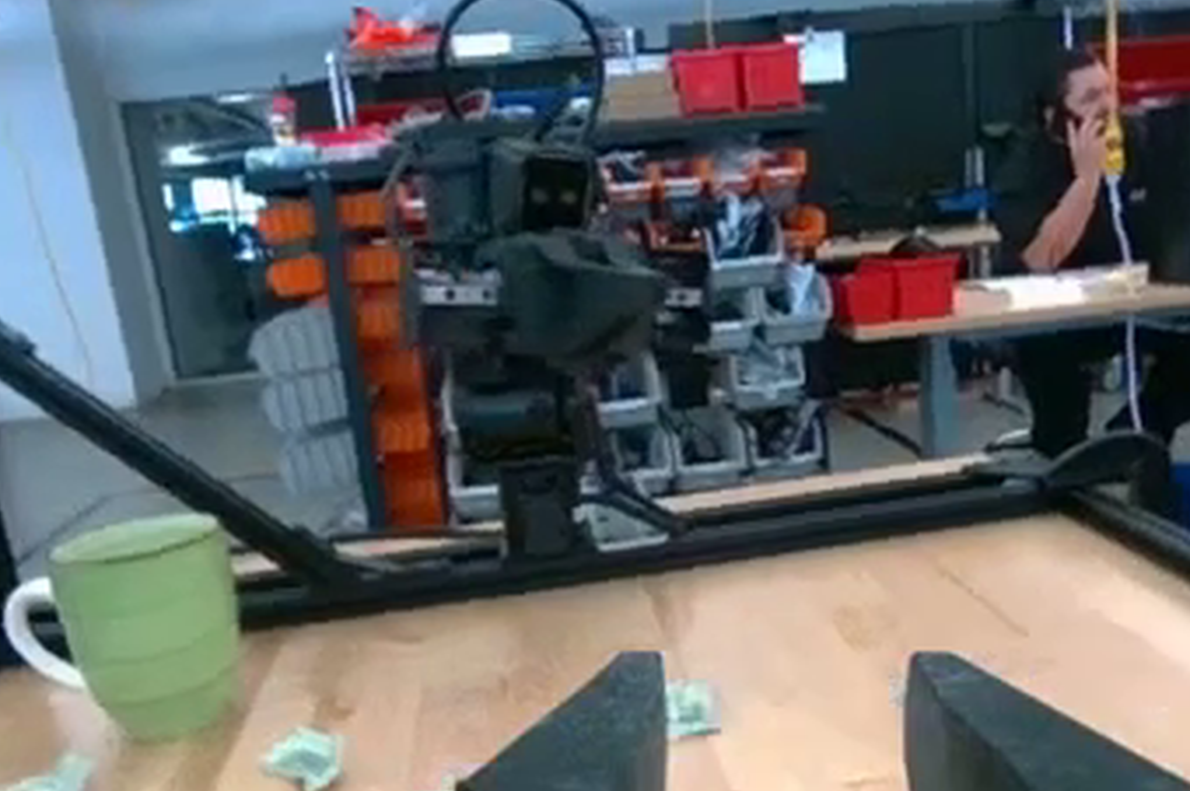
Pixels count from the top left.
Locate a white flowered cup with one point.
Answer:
Not in this picture.
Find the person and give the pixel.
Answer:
(1079,190)
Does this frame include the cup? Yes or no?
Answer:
Yes.
